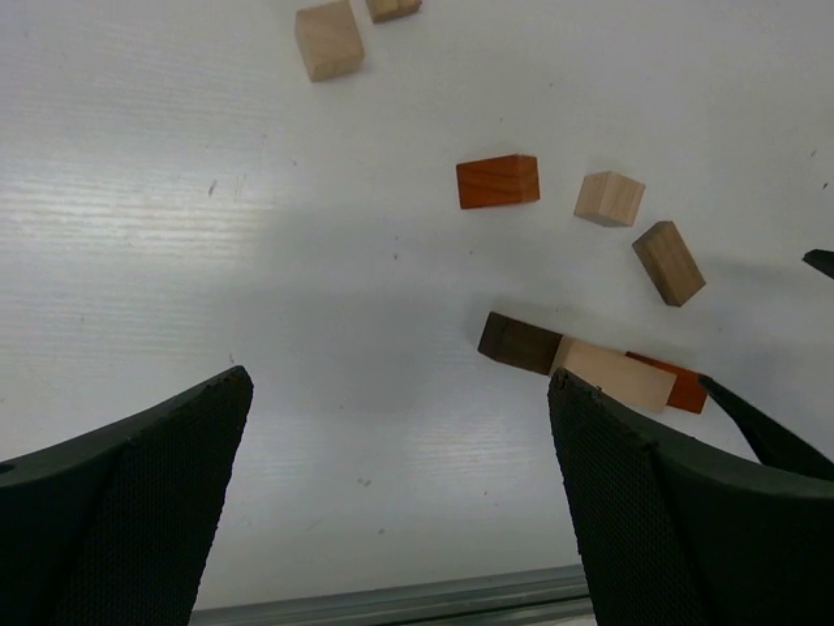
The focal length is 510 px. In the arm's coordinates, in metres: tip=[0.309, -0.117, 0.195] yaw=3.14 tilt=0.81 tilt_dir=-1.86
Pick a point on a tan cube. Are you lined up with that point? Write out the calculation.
Tan cube: pixel (329, 38)
Going straight down, the gripper lands at: (324, 311)
Gap right in the image ≈ 0.000 m
Gap up in the image ≈ 0.152 m
Image right, in the arm's axes = (cos(yaw), sin(yaw)) = (cos(3.14), sin(3.14)) = (-1.000, 0.002)
Image up, in the arm's axes = (-sin(yaw), cos(yaw)) = (-0.002, -1.000)
Move = gap right × image right + gap up × image up = 0.000 × (-1.000, 0.002) + 0.152 × (-0.002, -1.000) = (0.000, -0.152) m
Target = tip + move = (0.309, -0.117) + (0.000, -0.152) = (0.309, -0.269) m
Length of the move = √(0.000² + (-0.152)²) = 0.152 m
Lined up (within 0.02 m)? 0.152 ≥ 0.02, so no
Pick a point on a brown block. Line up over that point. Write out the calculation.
Brown block: pixel (665, 254)
Going straight down, the gripper lands at: (324, 311)
Gap right in the image ≈ 0.243 m
Gap up in the image ≈ 0.038 m
Image right, in the arm's axes = (cos(yaw), sin(yaw)) = (cos(3.14), sin(3.14)) = (-1.000, 0.002)
Image up, in the arm's axes = (-sin(yaw), cos(yaw)) = (-0.002, -1.000)
Move = gap right × image right + gap up × image up = 0.243 × (-1.000, 0.002) + 0.038 × (-0.002, -1.000) = (-0.243, -0.038) m
Target = tip + move = (0.309, -0.117) + (-0.243, -0.038) = (0.066, -0.155) m
Length of the move = √((-0.243)² + (-0.038)²) = 0.246 m
Lined up to begin with (within 0.02 m)? 0.246 ≥ 0.02, so no
